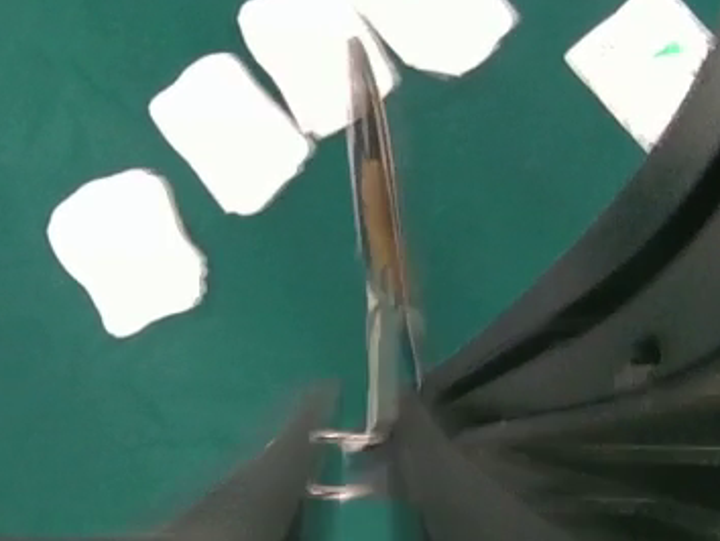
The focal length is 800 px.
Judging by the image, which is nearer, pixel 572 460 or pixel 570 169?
pixel 572 460

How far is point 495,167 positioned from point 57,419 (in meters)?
0.251

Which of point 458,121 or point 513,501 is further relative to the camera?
point 458,121

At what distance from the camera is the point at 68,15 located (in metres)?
0.403

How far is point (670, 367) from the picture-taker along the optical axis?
104 mm

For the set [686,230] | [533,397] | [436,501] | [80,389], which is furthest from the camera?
[80,389]

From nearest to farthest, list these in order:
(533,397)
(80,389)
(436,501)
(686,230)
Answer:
(436,501) → (686,230) → (533,397) → (80,389)

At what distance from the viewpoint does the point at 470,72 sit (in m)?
0.397

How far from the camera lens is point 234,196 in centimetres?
39.6

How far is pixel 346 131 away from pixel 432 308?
9.7cm

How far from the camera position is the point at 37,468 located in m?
0.392

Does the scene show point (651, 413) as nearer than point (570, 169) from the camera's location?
Yes

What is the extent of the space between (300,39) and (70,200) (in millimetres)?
140

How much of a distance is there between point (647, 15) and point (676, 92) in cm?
4.2

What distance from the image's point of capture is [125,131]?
15.74 inches

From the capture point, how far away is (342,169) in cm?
39.6

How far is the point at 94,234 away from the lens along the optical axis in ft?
1.304

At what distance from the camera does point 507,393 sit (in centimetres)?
13.6

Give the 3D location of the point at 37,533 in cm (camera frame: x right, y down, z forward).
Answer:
(-16.0, 13.1, 39.1)

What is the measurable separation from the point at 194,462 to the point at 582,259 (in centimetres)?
30.0

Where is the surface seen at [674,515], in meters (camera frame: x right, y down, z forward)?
(0.052, 0.041, 0.130)

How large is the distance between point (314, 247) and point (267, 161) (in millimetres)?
48

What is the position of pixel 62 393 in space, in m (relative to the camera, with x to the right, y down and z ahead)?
(-0.148, 0.061, 0.394)
